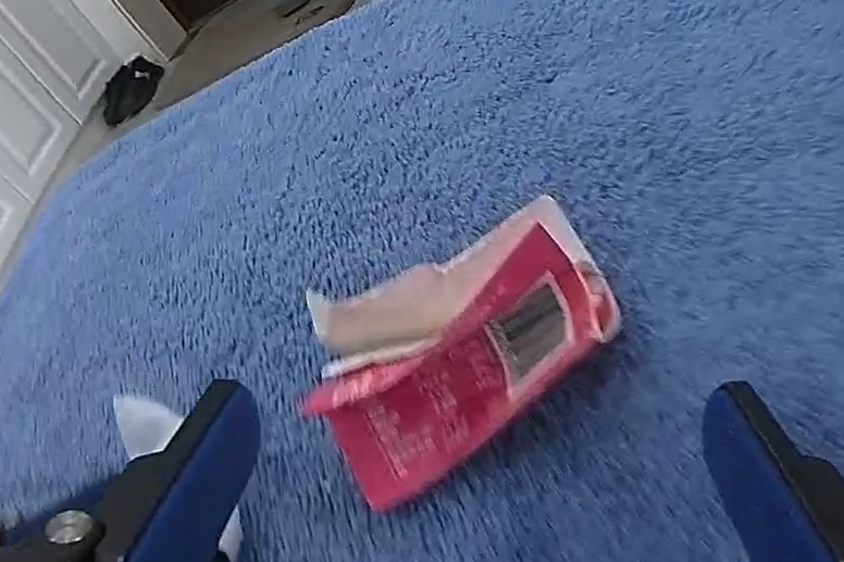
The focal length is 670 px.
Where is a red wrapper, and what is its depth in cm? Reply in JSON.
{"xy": [471, 360], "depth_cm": 15.0}
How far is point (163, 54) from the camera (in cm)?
216.1
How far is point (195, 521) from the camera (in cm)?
8.3
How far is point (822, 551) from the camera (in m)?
0.067
